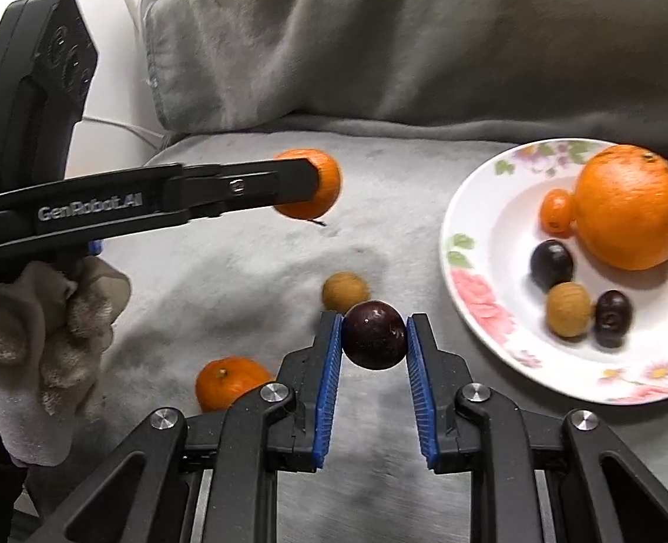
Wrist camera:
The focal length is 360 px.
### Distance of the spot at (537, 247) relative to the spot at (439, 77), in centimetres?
16.9

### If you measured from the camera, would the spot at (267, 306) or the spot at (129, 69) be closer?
spot at (267, 306)

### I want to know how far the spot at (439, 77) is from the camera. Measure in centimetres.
25.2

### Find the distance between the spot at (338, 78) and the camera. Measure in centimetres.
30.0

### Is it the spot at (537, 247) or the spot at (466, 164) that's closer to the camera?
spot at (537, 247)

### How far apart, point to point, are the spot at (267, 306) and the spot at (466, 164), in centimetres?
17.8

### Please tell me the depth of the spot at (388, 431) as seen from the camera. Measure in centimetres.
15.7

